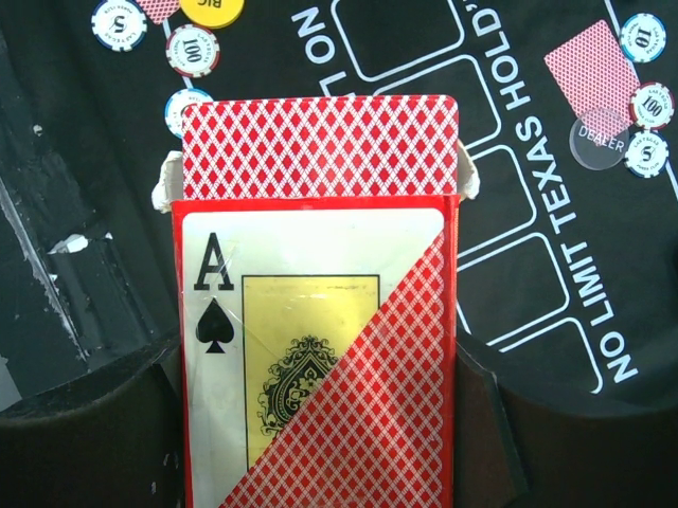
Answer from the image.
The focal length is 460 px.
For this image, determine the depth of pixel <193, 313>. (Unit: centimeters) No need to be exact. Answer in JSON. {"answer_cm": 10}
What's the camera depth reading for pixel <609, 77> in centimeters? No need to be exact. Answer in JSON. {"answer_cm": 39}
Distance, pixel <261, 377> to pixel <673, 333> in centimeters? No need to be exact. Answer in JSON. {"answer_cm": 44}
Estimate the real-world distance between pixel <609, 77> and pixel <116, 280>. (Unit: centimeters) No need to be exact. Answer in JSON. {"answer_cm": 44}
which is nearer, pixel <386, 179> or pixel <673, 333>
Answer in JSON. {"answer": "pixel <386, 179>"}
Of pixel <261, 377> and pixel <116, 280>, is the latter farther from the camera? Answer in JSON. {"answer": true}
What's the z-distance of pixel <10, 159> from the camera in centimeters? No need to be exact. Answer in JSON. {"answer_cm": 33}
